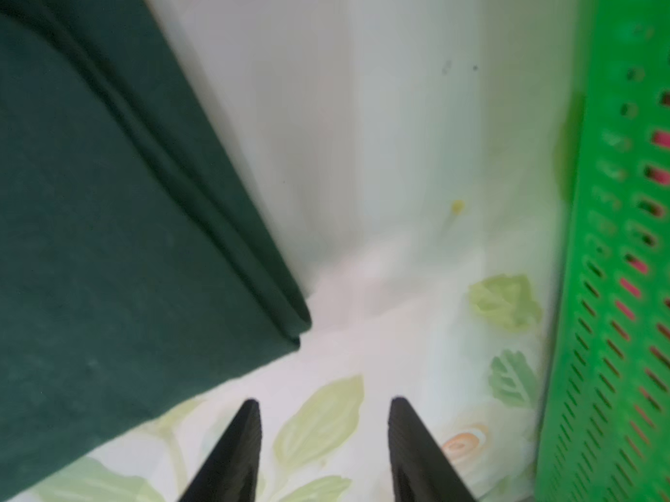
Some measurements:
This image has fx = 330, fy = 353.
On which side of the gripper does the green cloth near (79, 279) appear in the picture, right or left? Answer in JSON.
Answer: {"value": "left"}
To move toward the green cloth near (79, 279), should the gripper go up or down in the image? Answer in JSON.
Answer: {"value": "up"}
